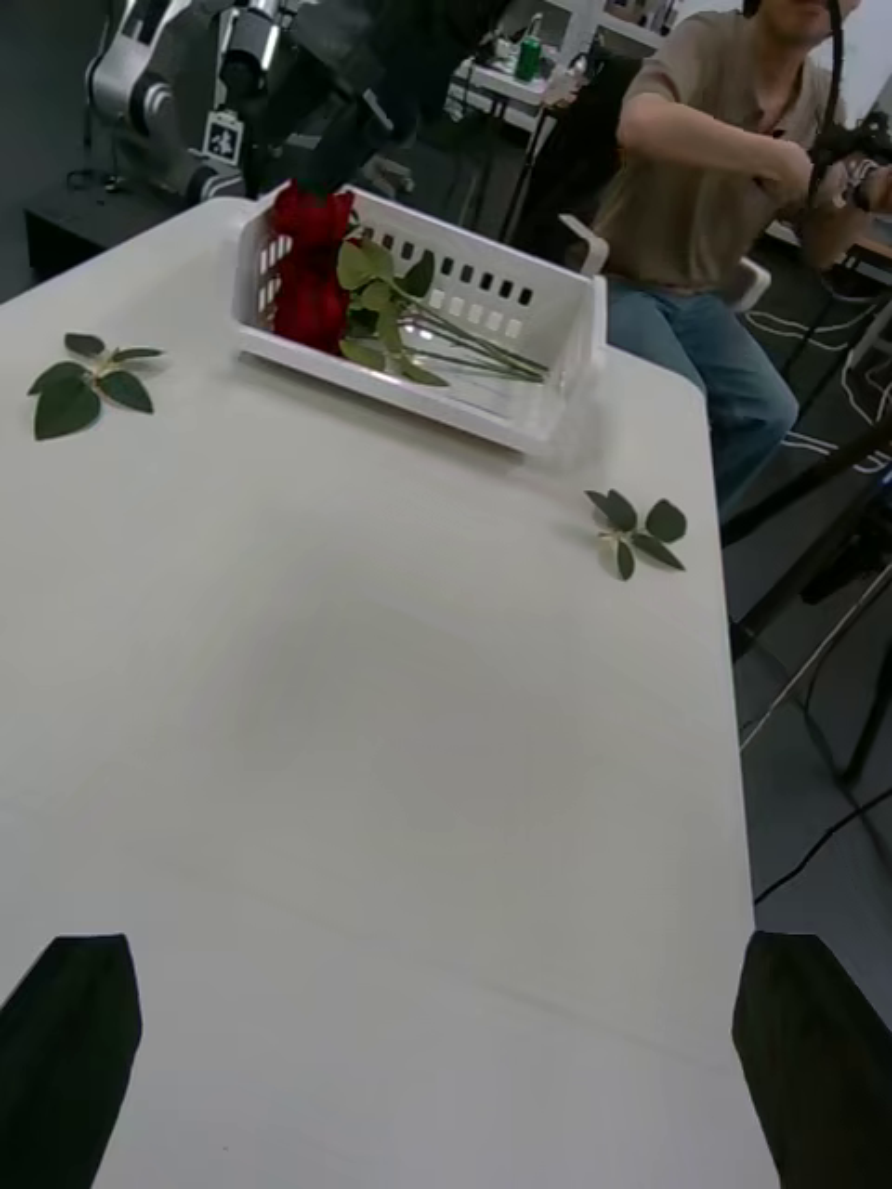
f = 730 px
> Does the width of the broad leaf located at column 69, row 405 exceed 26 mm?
Yep
